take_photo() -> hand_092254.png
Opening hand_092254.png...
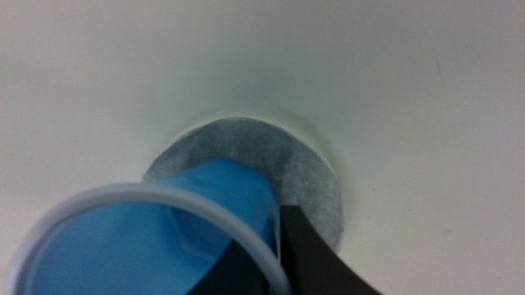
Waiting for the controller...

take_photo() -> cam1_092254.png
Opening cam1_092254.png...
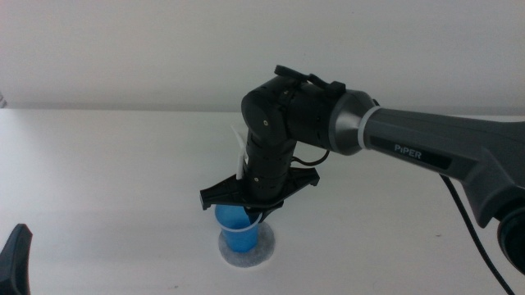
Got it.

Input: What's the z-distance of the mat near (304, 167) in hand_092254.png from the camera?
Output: 14.4 centimetres
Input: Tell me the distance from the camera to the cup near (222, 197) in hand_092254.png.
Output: 13.7 centimetres
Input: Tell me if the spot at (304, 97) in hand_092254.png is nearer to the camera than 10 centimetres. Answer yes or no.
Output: No
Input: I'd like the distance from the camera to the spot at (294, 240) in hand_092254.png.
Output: 9.3 centimetres
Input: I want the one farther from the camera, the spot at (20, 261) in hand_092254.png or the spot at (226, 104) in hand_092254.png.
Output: The spot at (20, 261) in hand_092254.png
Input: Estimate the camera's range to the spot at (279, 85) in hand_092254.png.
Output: 14.1 centimetres
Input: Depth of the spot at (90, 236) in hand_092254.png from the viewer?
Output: 15.2 centimetres
